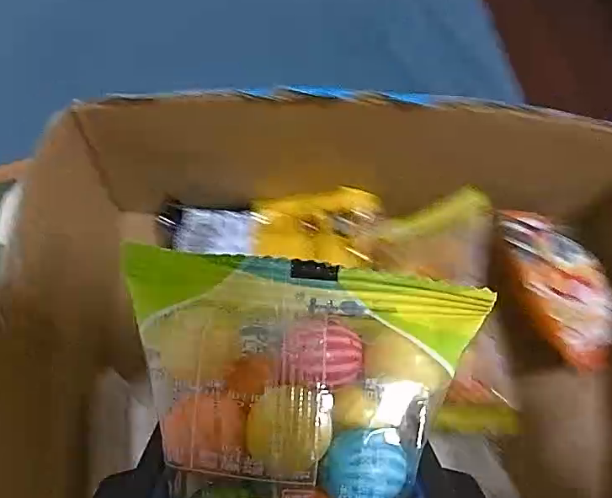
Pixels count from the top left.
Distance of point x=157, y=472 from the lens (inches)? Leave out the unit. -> 3.6
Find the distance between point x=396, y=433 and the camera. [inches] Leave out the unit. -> 3.5
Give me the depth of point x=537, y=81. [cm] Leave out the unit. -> 147.7
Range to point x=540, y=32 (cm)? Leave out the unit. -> 157.2
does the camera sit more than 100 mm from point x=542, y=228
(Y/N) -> Y
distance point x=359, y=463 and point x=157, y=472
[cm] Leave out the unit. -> 3.9
